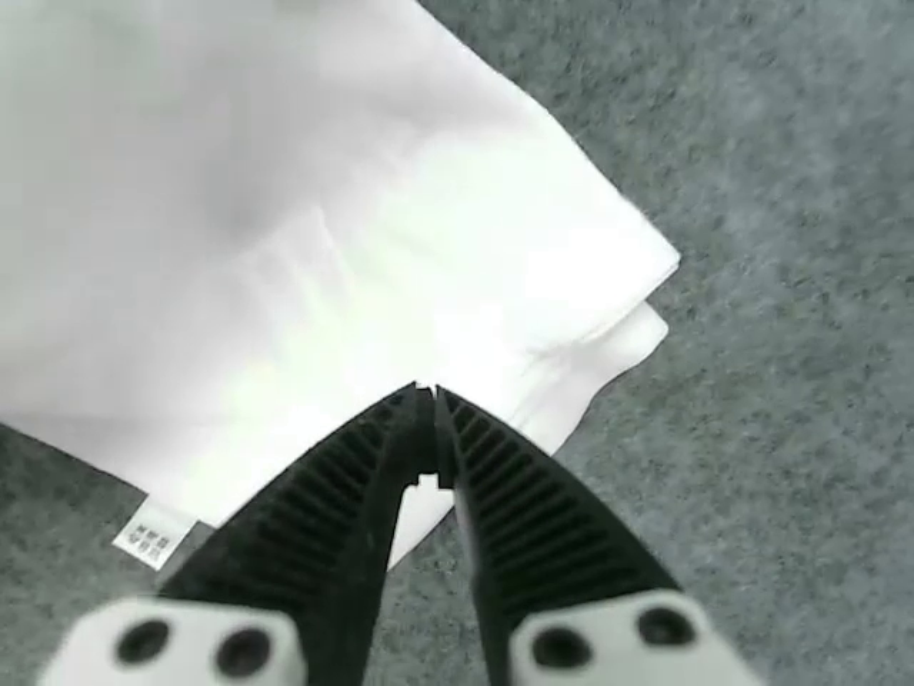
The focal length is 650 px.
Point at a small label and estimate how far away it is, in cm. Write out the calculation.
Location: (157, 529)
Opposite edges: (133, 517), (175, 548)
Size in the image = sqrt((175 - 133)^2 + (548 - 517)^2) = 52 px
True size ≈ 1.6 cm
Distance from the camera = focal length * true size / size in the image = 650 * 1.6 / 52 = 20.0 cm
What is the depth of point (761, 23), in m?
0.167
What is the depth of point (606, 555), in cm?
8.8
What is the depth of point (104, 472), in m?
0.195
